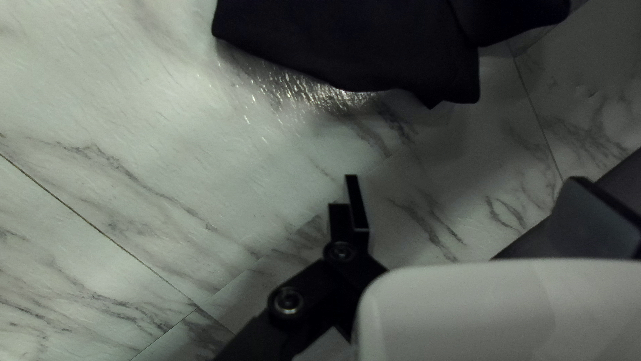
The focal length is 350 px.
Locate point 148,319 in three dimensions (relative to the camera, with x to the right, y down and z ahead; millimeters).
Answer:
(-126, 106, 273)

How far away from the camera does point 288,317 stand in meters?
0.092

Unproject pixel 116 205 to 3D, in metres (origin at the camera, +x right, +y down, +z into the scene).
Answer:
(-0.130, 0.015, 0.235)

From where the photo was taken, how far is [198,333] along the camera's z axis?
28.8 centimetres

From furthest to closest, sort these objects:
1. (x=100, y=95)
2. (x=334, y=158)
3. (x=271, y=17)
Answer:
(x=334, y=158)
(x=100, y=95)
(x=271, y=17)

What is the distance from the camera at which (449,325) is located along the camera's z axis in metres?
0.067

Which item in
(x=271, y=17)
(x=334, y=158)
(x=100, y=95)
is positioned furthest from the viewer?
(x=334, y=158)

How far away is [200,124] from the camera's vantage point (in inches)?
8.99

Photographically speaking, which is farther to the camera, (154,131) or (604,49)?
(604,49)

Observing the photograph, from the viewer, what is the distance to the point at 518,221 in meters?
0.323

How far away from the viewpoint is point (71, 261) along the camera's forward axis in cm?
24.2

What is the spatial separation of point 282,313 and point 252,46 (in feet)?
0.498

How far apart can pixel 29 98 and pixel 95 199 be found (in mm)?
69

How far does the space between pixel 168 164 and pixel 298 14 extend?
0.126m

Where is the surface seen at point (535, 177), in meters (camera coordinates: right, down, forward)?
(0.197, -0.004, 0.309)

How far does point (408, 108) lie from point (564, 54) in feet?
0.434

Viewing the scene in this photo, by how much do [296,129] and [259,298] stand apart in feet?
0.471

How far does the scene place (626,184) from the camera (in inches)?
12.78

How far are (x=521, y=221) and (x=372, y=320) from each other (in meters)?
0.312

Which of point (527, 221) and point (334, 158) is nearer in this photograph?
point (334, 158)

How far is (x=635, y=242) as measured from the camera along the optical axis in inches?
4.33

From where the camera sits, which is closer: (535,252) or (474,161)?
(474,161)

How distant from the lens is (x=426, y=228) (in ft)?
0.994
